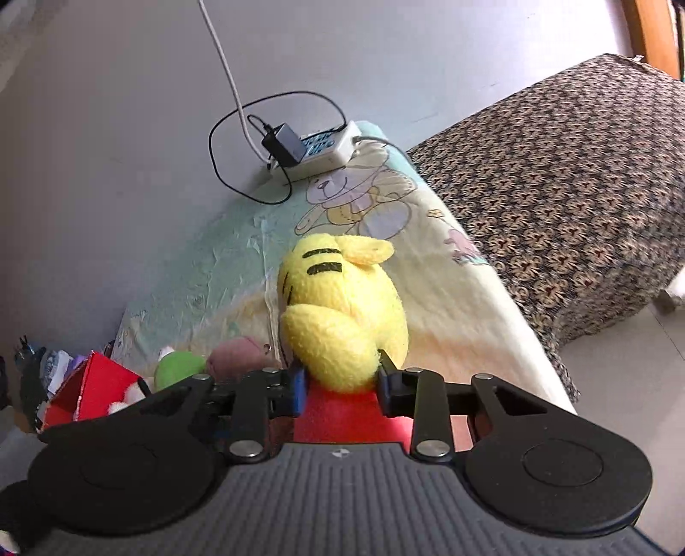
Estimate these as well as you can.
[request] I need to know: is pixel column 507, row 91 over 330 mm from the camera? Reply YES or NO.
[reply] YES.
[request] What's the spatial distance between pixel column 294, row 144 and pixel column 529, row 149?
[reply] 400 mm.
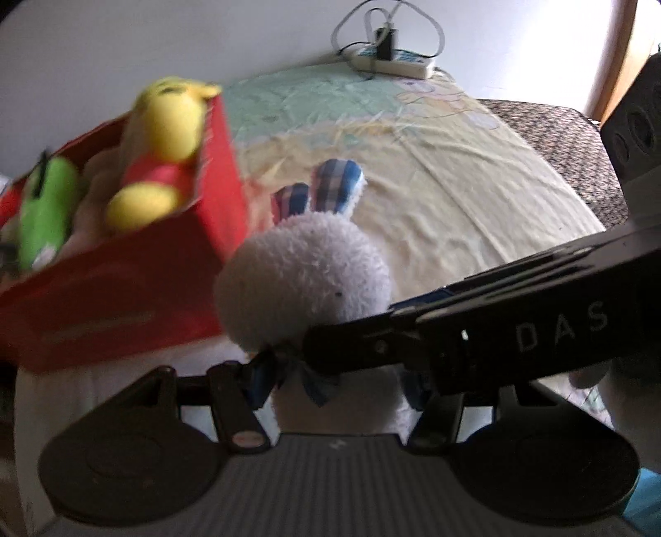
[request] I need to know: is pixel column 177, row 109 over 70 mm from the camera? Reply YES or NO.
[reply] YES.
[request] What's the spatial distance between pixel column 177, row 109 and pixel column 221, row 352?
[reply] 178 mm.
